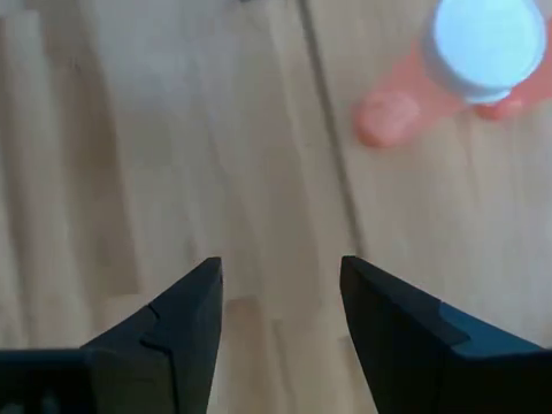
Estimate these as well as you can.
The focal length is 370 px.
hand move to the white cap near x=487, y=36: Right: 4.1 cm; up: 6.3 cm; back: 0.7 cm
